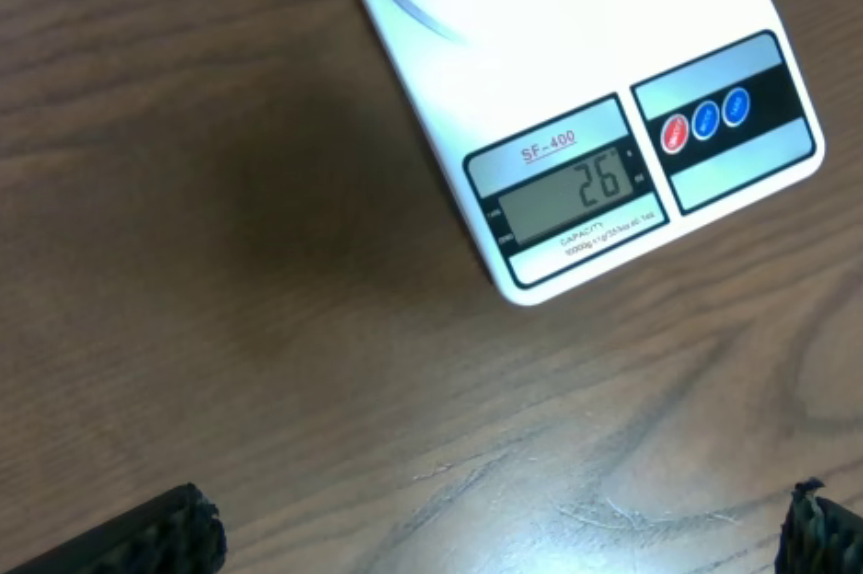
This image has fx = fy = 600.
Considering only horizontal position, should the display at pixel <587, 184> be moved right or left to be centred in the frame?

left

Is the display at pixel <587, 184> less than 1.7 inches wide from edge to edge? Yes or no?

Yes.

